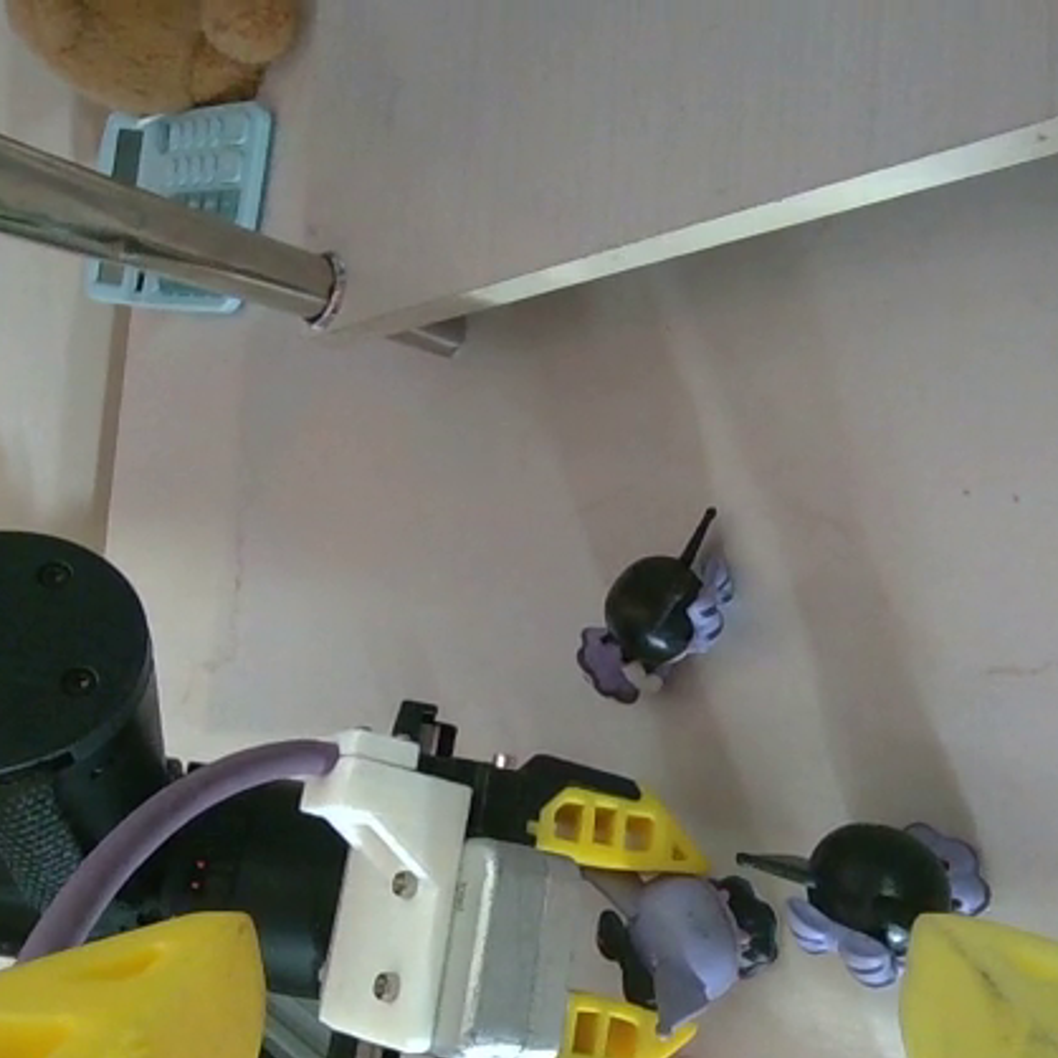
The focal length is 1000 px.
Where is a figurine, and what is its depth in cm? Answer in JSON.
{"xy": [661, 608], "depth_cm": 31.1}
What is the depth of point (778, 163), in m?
0.25
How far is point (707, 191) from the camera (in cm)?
26.7
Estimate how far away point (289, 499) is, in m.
0.53
